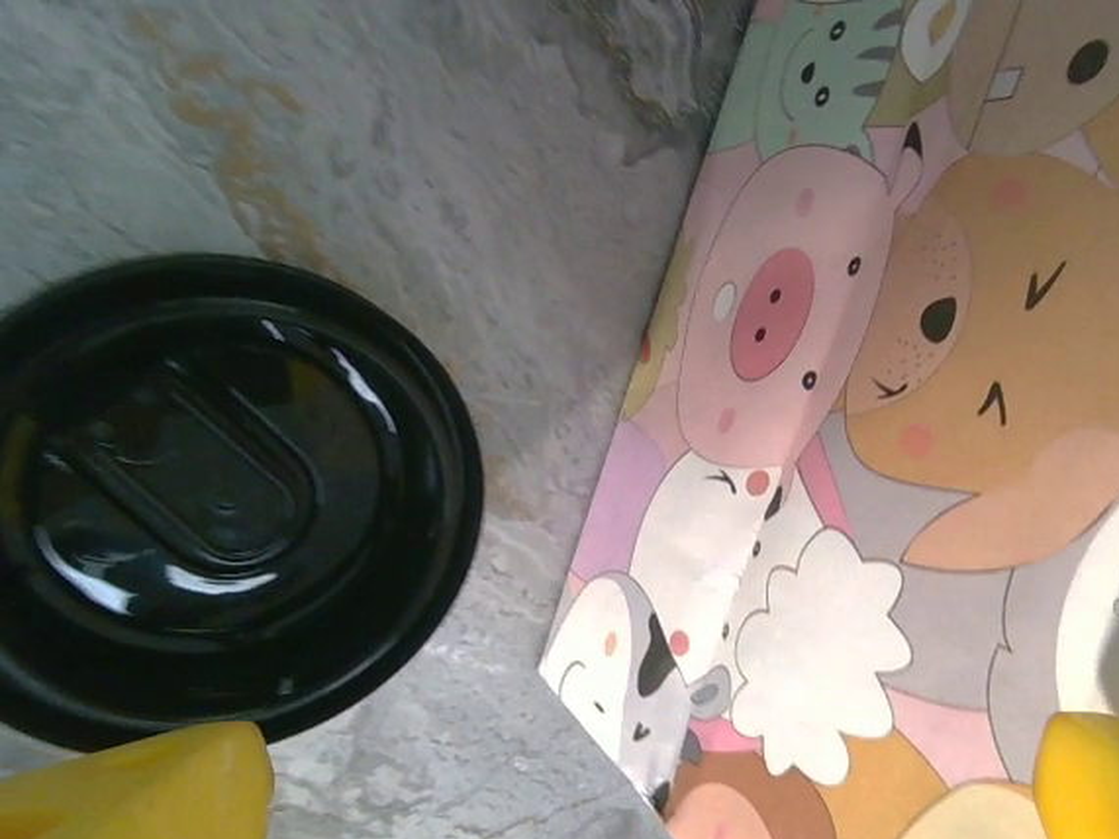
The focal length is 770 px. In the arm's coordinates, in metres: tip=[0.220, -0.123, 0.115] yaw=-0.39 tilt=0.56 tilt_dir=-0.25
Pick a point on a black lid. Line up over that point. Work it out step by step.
Black lid: at (242, 475)
Where the gripper would land: (445, 529)
Offset right in the image ≈ -0.034 m
Offset up in the image ≈ 0.012 m
Image right, in the arm's axes = (cos(yaw), sin(yaw)) = (cos(-0.39), sin(-0.39)) = (0.925, -0.380)
Image up, in the arm's axes = (-sin(yaw), cos(yaw)) = (0.380, 0.925)
Move = offset right × image right + offset up × image up = -0.034 × (0.925, -0.380) + 0.012 × (0.380, 0.925) = (-0.027, 0.024) m
New position = tip + move = (0.220, -0.123) + (-0.027, 0.024) = (0.193, -0.099) m
Length of the move = √((-0.027)² + 0.024²) = 0.036 m
Lined up before moving (within 0.02 m)? 0.036 ≥ 0.02, so no
